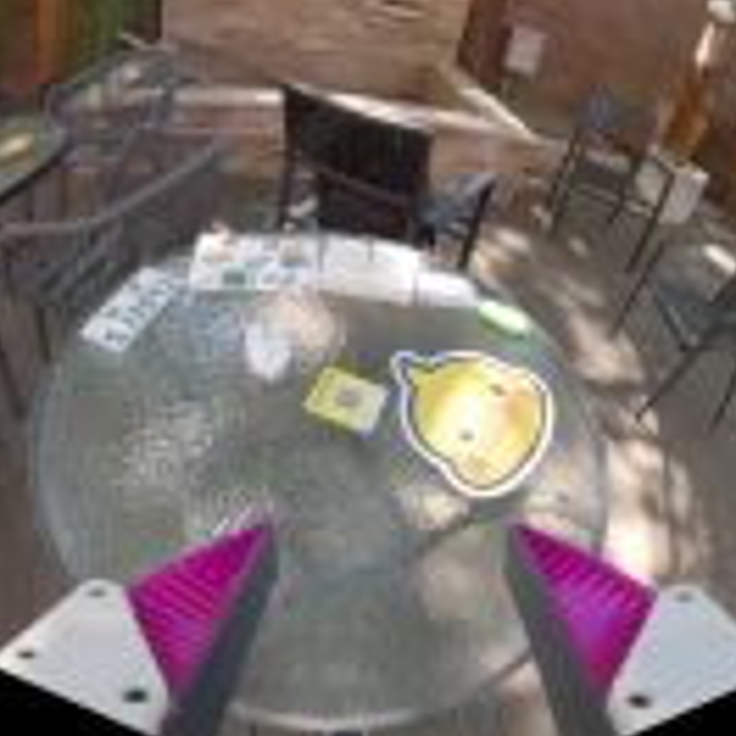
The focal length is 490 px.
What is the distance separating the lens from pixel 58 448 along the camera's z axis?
0.493 metres

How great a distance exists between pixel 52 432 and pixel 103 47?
12.191 feet

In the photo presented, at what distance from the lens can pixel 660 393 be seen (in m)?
1.601

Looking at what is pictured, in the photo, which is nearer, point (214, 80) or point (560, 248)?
point (560, 248)

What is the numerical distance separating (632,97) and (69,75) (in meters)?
5.443

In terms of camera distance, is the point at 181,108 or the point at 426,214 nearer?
the point at 426,214

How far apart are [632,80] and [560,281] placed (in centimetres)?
358.9

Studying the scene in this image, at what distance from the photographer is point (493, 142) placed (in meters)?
2.470

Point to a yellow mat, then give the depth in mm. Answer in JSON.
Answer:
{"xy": [476, 420], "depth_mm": 638}

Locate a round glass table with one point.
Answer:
(186,482)

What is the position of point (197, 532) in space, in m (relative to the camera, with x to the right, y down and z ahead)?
(-0.180, 0.174, 0.473)

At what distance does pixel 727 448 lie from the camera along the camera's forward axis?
1.666m

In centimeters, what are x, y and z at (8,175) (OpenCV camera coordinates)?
(-93.0, -47.5, 90.7)

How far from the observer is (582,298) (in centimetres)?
221.5

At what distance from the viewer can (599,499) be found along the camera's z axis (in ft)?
1.900

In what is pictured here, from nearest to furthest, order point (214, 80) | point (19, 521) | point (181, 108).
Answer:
point (19, 521) < point (181, 108) < point (214, 80)

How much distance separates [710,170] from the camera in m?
4.106

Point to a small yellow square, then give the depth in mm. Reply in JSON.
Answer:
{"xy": [342, 398], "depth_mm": 630}

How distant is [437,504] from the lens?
54.5 centimetres

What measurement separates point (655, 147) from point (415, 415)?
376.9cm
